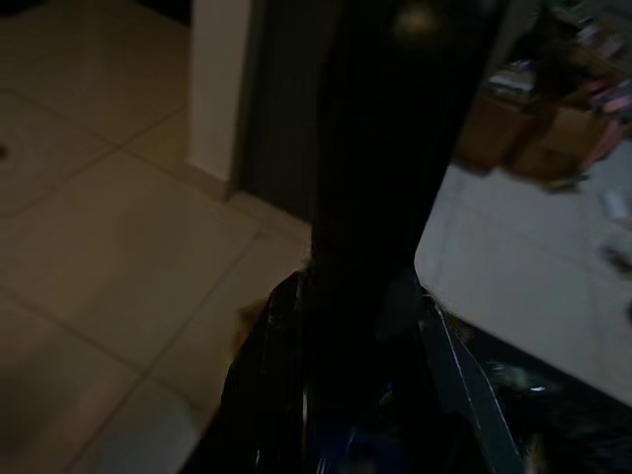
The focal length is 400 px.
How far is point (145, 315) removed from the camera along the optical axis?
3.031 feet

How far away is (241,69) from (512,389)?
101.7 cm

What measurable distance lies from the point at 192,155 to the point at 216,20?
394 millimetres

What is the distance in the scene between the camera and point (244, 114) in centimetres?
101.8

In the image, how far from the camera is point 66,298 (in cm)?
90.1

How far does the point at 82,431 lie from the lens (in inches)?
31.22

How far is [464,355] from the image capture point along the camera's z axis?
72mm

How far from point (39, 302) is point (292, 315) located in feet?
3.359

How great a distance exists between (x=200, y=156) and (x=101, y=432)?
0.715 m

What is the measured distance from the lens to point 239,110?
3.229 ft

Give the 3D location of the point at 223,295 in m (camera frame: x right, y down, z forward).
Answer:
(-0.236, 0.153, 1.002)

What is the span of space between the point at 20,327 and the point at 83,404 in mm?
223

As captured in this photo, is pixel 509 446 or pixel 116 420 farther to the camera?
pixel 116 420

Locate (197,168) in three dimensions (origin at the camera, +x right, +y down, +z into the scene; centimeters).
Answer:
(-34.8, -19.8, 116.0)

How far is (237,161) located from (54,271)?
0.534m

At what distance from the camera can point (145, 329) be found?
2.974 ft

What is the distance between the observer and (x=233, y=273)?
1.052 meters

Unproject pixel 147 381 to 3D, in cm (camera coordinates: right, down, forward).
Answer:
(-36.6, 31.7, 85.0)

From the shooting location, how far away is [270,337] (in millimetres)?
76

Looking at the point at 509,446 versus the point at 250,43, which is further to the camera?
the point at 250,43

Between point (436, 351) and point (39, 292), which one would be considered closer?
point (436, 351)
